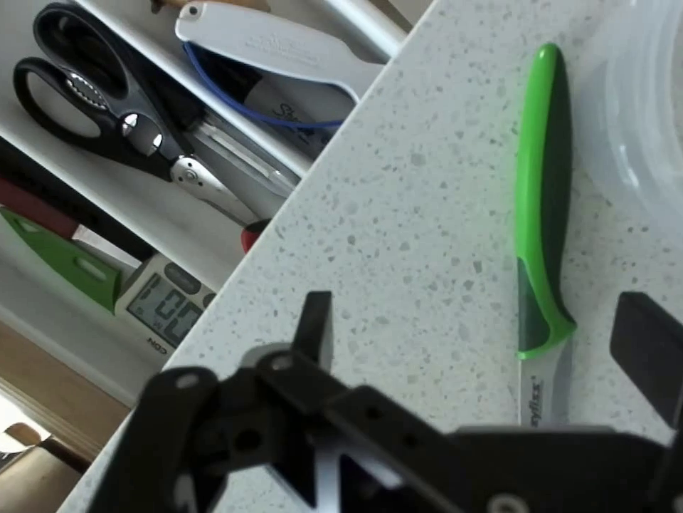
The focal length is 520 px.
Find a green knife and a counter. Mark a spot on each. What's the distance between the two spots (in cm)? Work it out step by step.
Green knife: pixel (540, 235), depth ≈ 19.9 cm
Counter: pixel (411, 249), depth ≈ 21.2 cm
Gap across the image ≈ 4.8 cm
Depth gap = 21.2 - 19.9 = 1.3 cm
Distance = √(gap across the image² + depth gap²) = √(4.8² + 1.3²) = 5.0 cm
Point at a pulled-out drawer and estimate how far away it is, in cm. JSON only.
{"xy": [21, 364], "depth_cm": 31.0}
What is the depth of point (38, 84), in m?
0.339
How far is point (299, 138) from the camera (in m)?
0.333
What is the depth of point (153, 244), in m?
0.324
